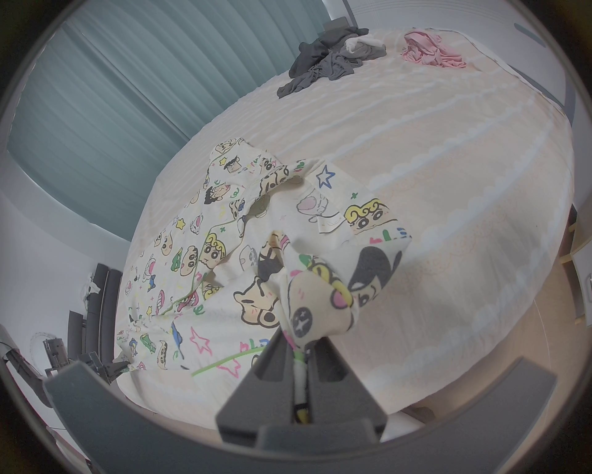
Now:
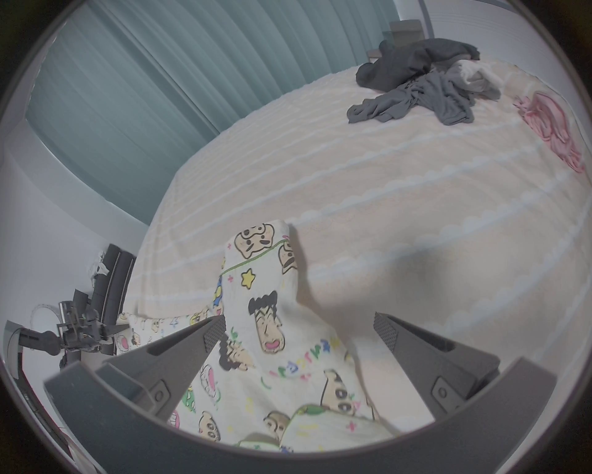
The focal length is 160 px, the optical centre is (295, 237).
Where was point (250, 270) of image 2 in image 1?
[224, 157]
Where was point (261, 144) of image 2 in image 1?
[227, 127]
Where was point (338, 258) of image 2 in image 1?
[266, 139]
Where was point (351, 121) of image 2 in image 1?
[280, 97]
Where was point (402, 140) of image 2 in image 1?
[303, 95]
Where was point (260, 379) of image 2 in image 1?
[229, 198]
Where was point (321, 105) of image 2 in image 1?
[265, 95]
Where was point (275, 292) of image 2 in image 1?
[236, 155]
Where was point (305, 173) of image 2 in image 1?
[252, 125]
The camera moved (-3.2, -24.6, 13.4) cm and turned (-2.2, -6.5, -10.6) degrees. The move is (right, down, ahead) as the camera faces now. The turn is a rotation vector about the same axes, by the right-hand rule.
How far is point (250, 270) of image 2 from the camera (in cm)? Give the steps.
In image 1: (224, 157)
Lens distortion: too large to triangulate
Depth ≈ 17.9 cm
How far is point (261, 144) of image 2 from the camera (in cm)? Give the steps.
In image 1: (227, 127)
Lens distortion: too large to triangulate
Depth ≈ 41.7 cm
